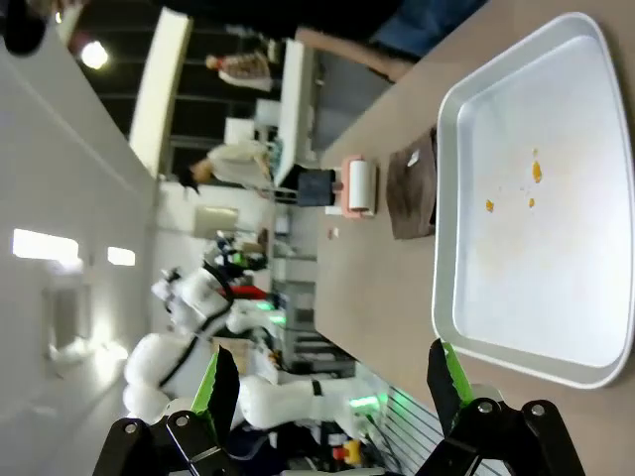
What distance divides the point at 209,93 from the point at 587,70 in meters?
6.407

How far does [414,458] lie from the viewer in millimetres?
737

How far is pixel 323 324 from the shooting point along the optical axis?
107.8 centimetres

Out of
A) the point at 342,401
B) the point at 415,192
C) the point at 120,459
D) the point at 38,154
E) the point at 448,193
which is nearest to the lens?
the point at 120,459

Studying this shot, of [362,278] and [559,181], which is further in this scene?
[362,278]

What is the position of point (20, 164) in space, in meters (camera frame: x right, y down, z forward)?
(-1.994, -0.548, 1.794)

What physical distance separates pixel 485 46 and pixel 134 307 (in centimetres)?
528.8

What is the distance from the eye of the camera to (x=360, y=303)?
0.813 metres

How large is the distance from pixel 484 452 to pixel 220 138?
6.282 meters

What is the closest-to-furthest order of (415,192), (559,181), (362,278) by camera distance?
(559,181), (415,192), (362,278)

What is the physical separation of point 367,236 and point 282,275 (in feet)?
8.264

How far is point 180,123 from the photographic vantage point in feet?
18.538

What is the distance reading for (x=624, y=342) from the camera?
0.698ft

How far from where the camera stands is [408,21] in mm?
581

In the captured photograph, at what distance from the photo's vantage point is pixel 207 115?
576.7 centimetres

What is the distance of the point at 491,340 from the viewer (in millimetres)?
390

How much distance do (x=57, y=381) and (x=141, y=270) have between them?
2.966 metres

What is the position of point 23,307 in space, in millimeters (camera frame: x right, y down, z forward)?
(-2034, 429, 1884)

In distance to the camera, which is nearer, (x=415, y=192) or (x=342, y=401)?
(x=415, y=192)

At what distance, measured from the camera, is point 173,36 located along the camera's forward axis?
5239 mm

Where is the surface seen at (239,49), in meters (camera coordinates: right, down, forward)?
(-1.414, -3.562, 5.798)

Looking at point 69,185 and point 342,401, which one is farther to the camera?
point 69,185

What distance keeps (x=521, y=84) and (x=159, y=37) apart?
664.1 centimetres
